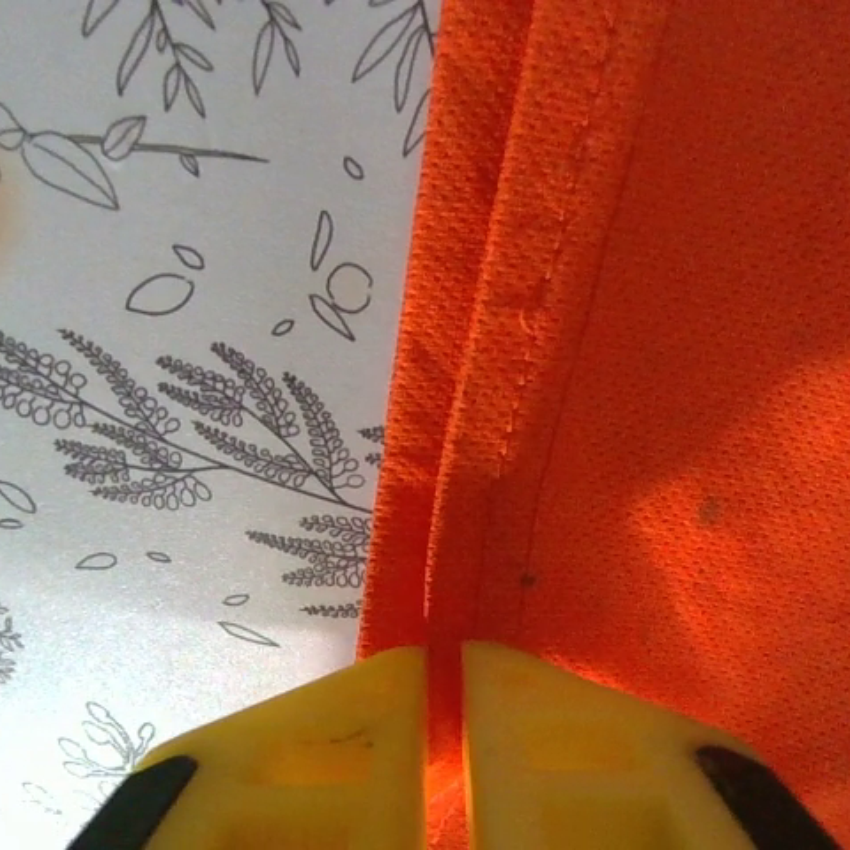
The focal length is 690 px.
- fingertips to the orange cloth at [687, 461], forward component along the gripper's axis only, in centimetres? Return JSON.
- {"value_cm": 1.1}
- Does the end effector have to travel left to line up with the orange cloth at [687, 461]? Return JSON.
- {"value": false}
